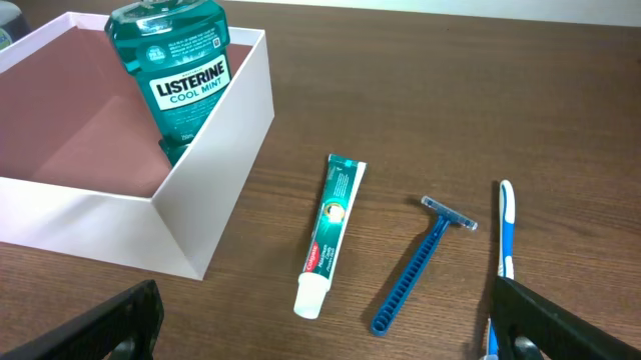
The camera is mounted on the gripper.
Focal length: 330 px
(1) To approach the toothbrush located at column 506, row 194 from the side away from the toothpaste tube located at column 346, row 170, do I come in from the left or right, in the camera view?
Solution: right
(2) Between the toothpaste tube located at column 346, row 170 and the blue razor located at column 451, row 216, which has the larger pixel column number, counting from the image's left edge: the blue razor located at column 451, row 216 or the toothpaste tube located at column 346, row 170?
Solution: the blue razor
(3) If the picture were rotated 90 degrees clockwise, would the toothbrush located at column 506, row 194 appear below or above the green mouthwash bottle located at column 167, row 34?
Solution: below
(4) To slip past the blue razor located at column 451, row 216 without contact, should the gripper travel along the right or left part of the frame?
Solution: left
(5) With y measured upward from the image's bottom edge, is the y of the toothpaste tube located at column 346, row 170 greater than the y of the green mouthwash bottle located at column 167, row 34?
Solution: no
